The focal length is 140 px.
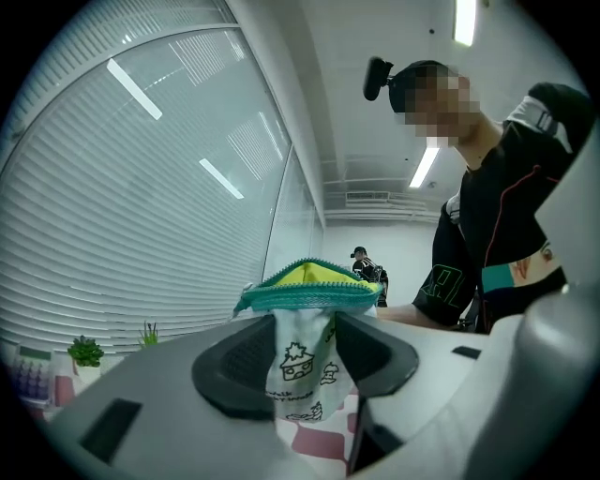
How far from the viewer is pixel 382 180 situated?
2543mm

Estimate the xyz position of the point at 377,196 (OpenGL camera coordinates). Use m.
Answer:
(1.562, 0.941, -2.639)

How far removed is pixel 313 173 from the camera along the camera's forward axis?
6.665 ft

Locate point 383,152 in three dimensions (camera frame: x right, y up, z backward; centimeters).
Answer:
(143.3, 156.3, -201.6)

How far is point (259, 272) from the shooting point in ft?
2.676

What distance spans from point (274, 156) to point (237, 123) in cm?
39.2

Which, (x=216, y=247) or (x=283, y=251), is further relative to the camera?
(x=283, y=251)

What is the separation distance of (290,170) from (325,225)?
238.1 cm

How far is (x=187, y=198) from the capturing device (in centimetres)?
39.3

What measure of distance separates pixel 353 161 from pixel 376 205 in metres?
1.045

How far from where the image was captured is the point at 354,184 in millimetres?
2812

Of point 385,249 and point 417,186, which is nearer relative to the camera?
point 417,186

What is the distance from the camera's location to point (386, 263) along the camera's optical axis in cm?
282.9

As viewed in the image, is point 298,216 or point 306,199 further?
point 306,199

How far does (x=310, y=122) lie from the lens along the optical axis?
179.8cm

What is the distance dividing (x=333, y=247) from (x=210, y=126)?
10.071ft

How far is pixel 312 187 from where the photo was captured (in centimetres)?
198.8

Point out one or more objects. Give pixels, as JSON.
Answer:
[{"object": "pouch", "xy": [302, 352]}]
